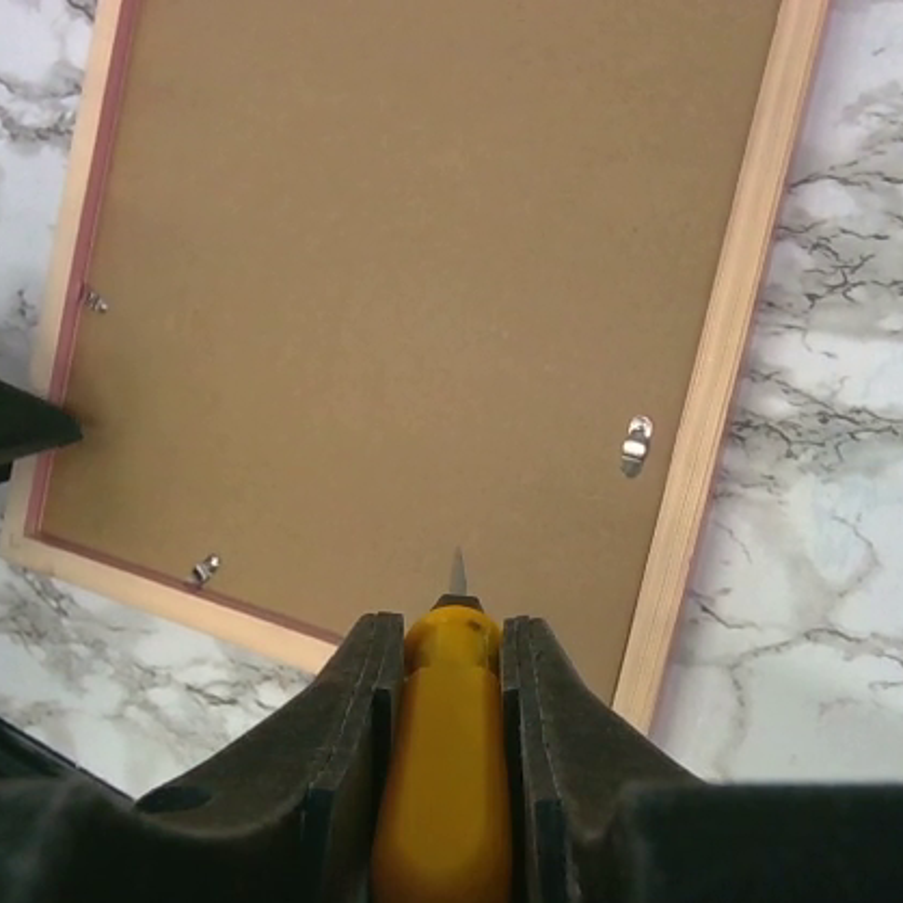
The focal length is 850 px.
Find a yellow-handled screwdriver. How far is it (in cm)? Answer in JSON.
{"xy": [443, 847], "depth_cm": 4.2}
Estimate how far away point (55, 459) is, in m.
0.424
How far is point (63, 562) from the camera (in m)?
0.409
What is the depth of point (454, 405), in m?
0.344
